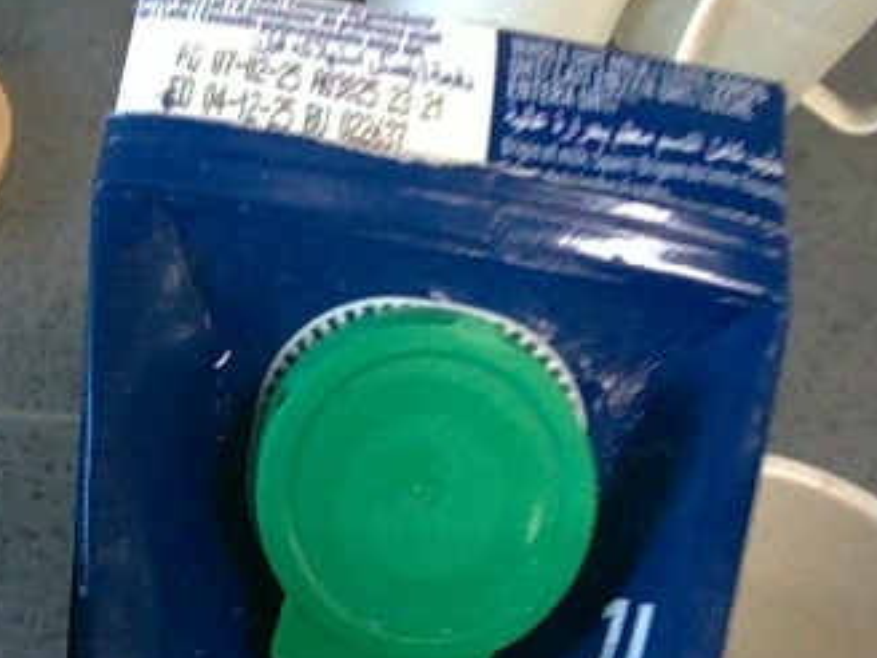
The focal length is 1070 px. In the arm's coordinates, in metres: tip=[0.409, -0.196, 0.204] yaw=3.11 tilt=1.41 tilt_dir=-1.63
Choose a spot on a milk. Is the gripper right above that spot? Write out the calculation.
Milk: pixel (431, 474)
Going straight down, the gripper lands at: (416, 420)
Gap right in the picture ≈ -0.001 m
Gap up in the picture ≈ -0.012 m
Picture right, in the arm's axes = (cos(yaw), sin(yaw)) = (cos(3.11), sin(3.11)) = (-1.000, 0.032)
Picture up, in the arm's axes = (-sin(yaw), cos(yaw)) = (-0.032, -1.000)
Move = gap right · picture right + gap up · picture up = -0.001 · (-1.000, 0.032) + (-0.012) · (-0.032, -1.000) = (0.001, 0.012) m
Target = tip + move = (0.409, -0.196) + (0.001, 0.012) = (0.410, -0.184) m
Distance to move = √(0.001² + 0.012²) = 0.012 m
Lined up (within 0.02 m)? 0.012 < 0.02, so yes
